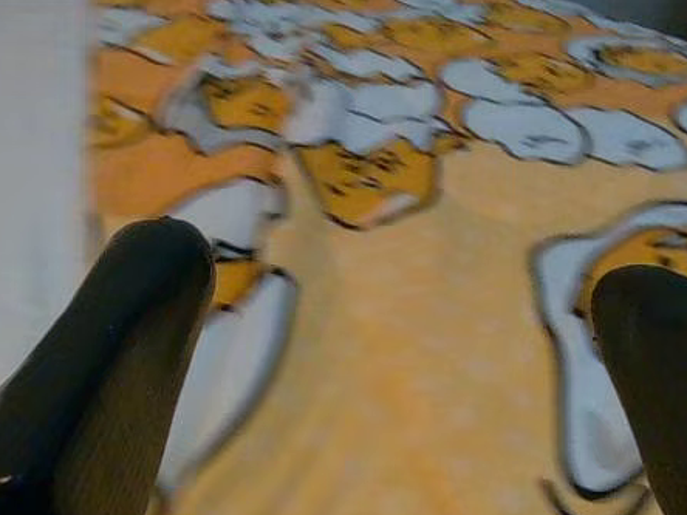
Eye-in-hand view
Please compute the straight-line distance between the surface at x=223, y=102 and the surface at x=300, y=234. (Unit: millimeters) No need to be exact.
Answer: That's roughly 232 mm.
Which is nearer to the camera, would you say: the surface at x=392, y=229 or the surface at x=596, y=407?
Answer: Going with the surface at x=596, y=407.
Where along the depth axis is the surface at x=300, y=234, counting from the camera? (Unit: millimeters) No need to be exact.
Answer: It's about 376 mm away.
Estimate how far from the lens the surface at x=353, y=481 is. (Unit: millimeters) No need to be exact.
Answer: I'd say 241 mm.
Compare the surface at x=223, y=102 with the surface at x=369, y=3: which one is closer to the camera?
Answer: That would be the surface at x=223, y=102.
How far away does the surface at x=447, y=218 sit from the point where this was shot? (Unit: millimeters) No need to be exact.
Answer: Depth: 413 mm.
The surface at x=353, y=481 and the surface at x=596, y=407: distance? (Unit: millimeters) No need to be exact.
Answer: My estimate is 115 mm.
